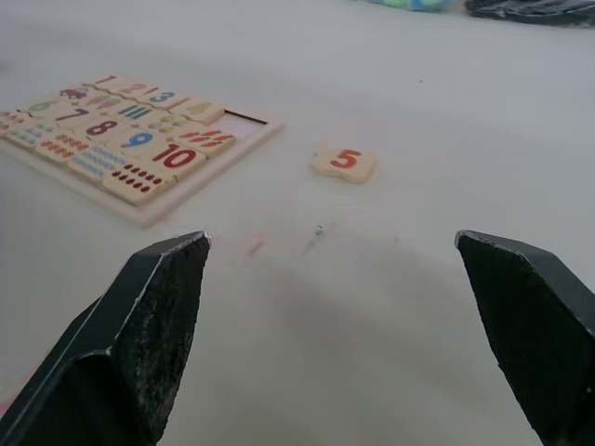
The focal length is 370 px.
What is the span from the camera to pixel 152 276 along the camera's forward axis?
68 millimetres

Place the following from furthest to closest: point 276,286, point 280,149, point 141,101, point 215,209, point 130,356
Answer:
point 141,101 > point 280,149 > point 215,209 > point 276,286 > point 130,356

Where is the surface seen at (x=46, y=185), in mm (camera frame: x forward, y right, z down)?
(211, -148, -22)

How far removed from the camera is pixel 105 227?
0.602 ft

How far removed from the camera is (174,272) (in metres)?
0.076

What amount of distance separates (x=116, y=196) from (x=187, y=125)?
0.079 m

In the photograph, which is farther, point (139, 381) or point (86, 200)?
point (86, 200)

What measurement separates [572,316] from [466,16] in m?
0.540

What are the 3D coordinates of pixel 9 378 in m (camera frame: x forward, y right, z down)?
(0.124, -0.100, 0.054)

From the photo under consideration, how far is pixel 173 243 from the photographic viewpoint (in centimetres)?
8.6

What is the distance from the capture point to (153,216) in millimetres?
187

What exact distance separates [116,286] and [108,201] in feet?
0.497

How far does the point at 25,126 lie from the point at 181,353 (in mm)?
269

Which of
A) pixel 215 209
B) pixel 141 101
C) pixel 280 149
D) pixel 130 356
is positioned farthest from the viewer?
pixel 141 101

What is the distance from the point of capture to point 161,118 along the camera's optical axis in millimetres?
264

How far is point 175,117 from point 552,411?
26.5 cm

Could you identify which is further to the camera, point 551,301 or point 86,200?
point 86,200

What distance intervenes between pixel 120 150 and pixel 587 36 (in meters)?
0.501

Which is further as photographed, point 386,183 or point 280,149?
point 280,149

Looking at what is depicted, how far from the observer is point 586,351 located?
0.188 feet

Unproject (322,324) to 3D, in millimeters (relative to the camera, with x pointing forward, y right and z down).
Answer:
(138, 9, 39)

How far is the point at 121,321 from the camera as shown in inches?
2.30

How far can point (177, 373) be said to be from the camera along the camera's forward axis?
0.076 m
